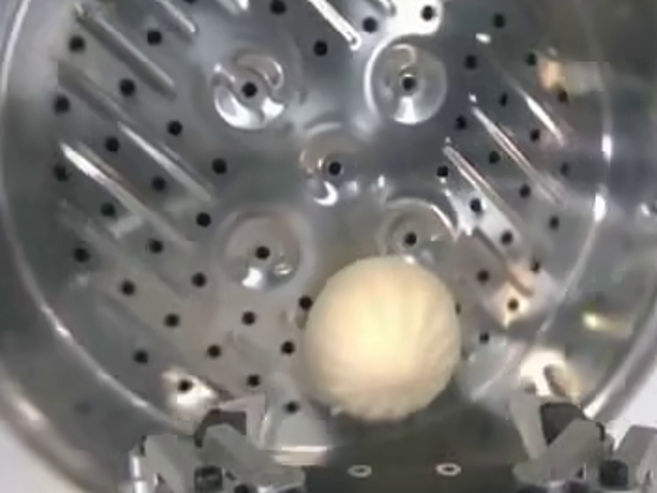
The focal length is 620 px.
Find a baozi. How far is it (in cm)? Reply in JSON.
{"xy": [379, 340], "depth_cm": 24.7}
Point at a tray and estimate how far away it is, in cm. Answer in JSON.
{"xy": [321, 137], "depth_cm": 28.0}
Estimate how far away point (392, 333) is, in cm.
24.8
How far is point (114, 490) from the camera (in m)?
0.216
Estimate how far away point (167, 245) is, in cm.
27.7
